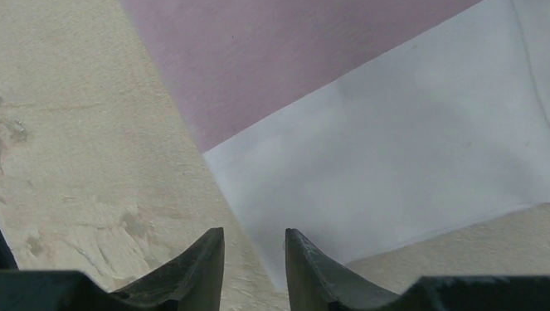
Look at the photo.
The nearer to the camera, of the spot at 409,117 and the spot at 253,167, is the spot at 409,117.
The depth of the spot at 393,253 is 6.3in.
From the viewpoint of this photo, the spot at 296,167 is 6.3in away.
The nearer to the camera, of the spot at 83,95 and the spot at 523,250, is the spot at 523,250.
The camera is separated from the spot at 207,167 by 6.8in.
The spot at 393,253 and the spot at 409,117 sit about 2.4in from each other.
